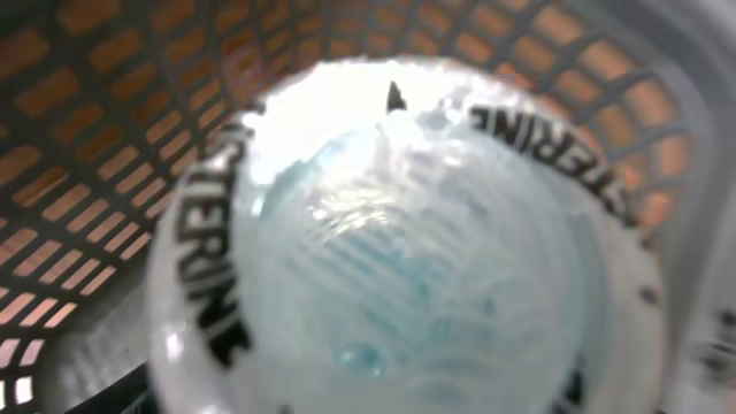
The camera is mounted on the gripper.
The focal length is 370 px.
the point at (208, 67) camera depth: 24.3 centimetres
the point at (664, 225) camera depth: 17.6 centimetres
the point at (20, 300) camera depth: 23.2 centimetres
